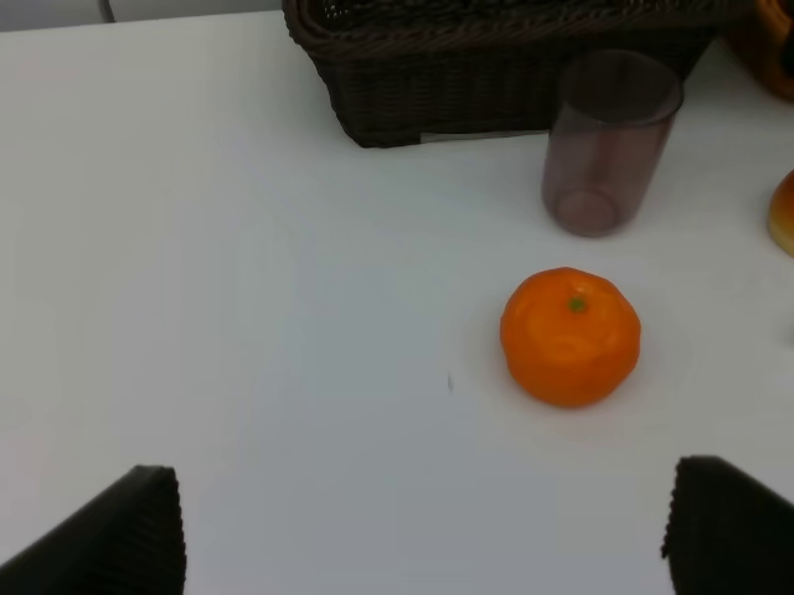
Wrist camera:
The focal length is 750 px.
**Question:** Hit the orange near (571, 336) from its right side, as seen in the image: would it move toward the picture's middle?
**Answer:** yes

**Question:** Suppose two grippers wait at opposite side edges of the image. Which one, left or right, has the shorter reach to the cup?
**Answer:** right

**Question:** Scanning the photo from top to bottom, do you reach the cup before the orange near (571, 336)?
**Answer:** yes

